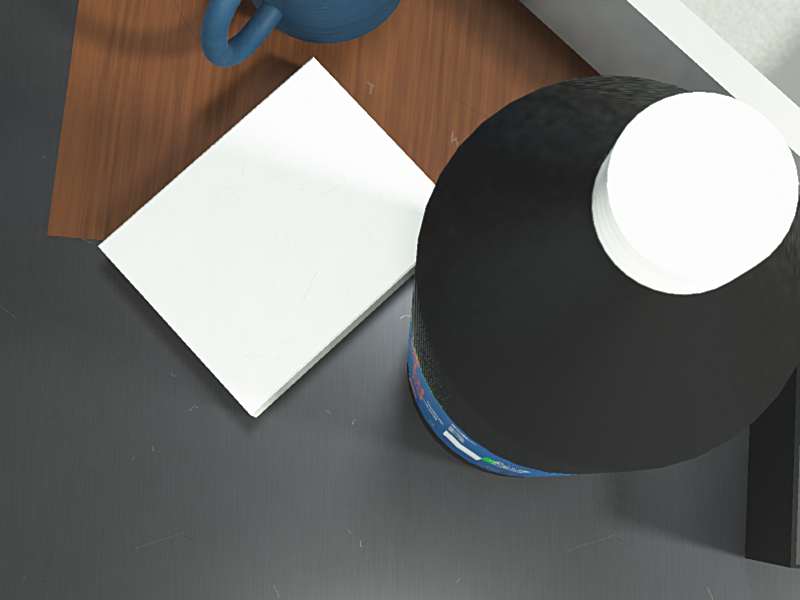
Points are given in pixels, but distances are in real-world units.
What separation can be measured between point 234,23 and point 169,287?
0.118 m

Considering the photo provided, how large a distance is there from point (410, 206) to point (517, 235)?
256 mm

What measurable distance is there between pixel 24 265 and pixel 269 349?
111 mm

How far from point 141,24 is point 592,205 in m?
0.357

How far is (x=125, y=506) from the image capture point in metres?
0.498

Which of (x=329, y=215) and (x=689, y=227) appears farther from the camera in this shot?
(x=329, y=215)

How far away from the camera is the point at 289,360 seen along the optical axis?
485 mm

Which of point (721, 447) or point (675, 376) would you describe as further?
point (721, 447)

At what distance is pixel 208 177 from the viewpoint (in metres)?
0.495

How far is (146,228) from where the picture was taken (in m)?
0.492

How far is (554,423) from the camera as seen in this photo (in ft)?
0.849

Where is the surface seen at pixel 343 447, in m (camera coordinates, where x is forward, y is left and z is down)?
(0.501, 0.023, 0.059)

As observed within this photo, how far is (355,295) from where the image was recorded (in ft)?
1.603

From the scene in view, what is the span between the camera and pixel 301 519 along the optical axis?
0.497m

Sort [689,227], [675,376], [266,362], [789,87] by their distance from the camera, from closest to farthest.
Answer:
1. [689,227]
2. [675,376]
3. [266,362]
4. [789,87]

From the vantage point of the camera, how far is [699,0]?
525 millimetres

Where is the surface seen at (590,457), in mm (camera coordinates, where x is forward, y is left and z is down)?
(265, -40, 33)

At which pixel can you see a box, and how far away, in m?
(278, 237), 0.492 m
